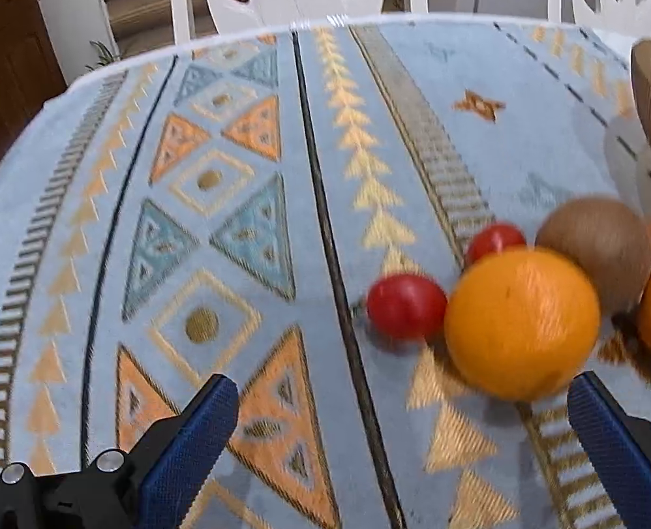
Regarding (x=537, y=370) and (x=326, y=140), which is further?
(x=326, y=140)

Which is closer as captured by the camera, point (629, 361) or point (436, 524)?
point (436, 524)

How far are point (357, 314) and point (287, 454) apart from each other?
0.221ft

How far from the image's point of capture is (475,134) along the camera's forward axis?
0.807 ft

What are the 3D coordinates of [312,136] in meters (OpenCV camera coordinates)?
(-0.010, -0.084, 0.257)

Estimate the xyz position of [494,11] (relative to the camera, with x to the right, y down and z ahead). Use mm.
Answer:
(438, -715, 890)

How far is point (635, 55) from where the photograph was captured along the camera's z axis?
7.13 inches

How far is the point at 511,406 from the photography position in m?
0.141

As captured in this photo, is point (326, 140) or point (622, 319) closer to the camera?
point (622, 319)

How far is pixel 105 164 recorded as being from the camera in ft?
0.882

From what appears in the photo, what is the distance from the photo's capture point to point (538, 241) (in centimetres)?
15.3

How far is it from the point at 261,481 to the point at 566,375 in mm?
117

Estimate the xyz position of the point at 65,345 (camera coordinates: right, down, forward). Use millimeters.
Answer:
(-140, 41, 179)

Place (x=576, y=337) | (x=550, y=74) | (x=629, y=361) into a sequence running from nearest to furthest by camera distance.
(x=576, y=337) → (x=629, y=361) → (x=550, y=74)

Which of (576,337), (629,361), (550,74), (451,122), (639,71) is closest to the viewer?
(576,337)

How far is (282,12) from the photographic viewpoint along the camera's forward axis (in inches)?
19.34

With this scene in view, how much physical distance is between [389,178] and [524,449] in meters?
0.159

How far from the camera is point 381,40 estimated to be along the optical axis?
0.350 metres

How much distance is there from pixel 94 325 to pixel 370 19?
401 millimetres

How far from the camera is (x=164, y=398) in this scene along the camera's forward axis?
0.521 ft

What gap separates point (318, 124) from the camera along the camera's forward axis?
10.43 inches

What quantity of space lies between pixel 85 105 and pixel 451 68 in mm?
362

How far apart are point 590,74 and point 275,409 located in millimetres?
401
